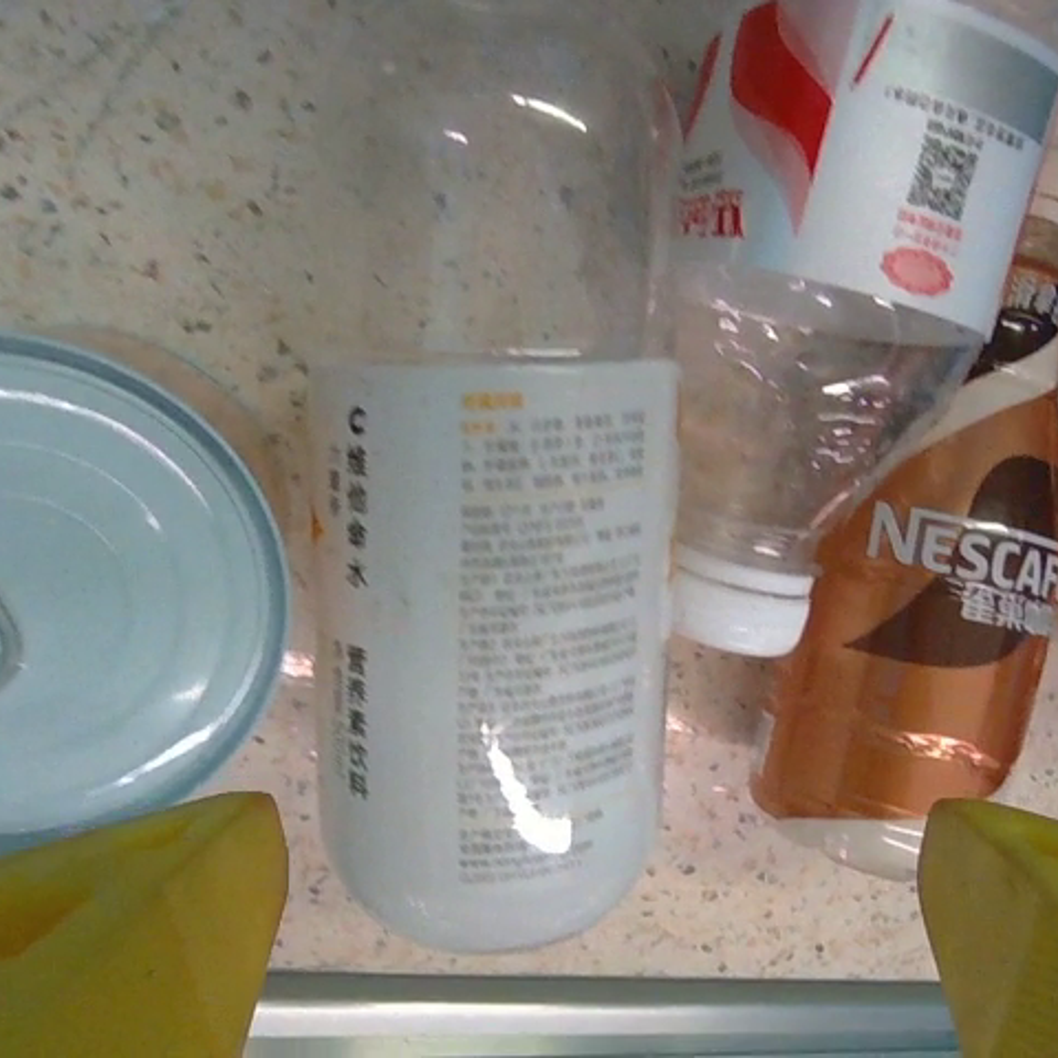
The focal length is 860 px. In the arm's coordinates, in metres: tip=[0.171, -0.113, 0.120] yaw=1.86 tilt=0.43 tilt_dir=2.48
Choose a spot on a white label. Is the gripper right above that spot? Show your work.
White label: at (490, 640)
Spot straight below the gripper: (502, 689)
Error right in the image ≈ -0.002 m
Error up in the image ≈ 0.008 m
Image right, in the arm's axes = (cos(yaw), sin(yaw)) = (cos(1.86), sin(1.86)) = (-0.285, 0.958)
Image up, in the arm's axes = (-sin(yaw), cos(yaw)) = (-0.958, -0.285)
Move = error right × image right + error up × image up = -0.002 × (-0.285, 0.958) + 0.008 × (-0.958, -0.285) = (-0.007, -0.004) m
Target = tip + move = (0.171, -0.113) + (-0.007, -0.004) = (0.164, -0.117) m
Distance to move = √((-0.007)² + (-0.004)²) = 0.008 m
Lined up (within 0.02 m)? 0.008 < 0.02, so yes
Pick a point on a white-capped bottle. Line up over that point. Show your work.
White-capped bottle: at (832, 289)
Spot straight below the gripper: (502, 689)
Error right in the image ≈ 0.061 m
Error up in the image ≈ 0.061 m
Image right, in the arm's axes = (cos(yaw), sin(yaw)) = (cos(1.86), sin(1.86)) = (-0.285, 0.958)
Image up, in the arm's axes = (-sin(yaw), cos(yaw)) = (-0.958, -0.285)
Move = error right × image right + error up × image up = 0.061 × (-0.285, 0.958) + 0.061 × (-0.958, -0.285) = (-0.076, 0.041) m
Target = tip + move = (0.171, -0.113) + (-0.076, 0.041) = (0.095, -0.072) m
Distance to move = √((-0.076)² + 0.041²) = 0.086 m
Lined up to begin with (within 0.02 m)? 0.086 ≥ 0.02, so no
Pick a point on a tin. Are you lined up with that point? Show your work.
Tin: at (60, 587)
Spot straight below the gripper: (502, 689)
Error right in the image ≈ -0.060 m
Error up in the image ≈ 0.021 m
Image right, in the arm's axes = (cos(yaw), sin(yaw)) = (cos(1.86), sin(1.86)) = (-0.285, 0.958)
Image up, in the arm's axes = (-sin(yaw), cos(yaw)) = (-0.958, -0.285)
Move = error right × image right + error up × image up = -0.060 × (-0.285, 0.958) + 0.021 × (-0.958, -0.285) = (-0.003, -0.063) m
Target = tip + move = (0.171, -0.113) + (-0.003, -0.063) = (0.168, -0.176) m
Distance to move = √((-0.003)² + (-0.063)²) = 0.063 m
Lined up (within 0.02 m)? 0.063 ≥ 0.02, so no
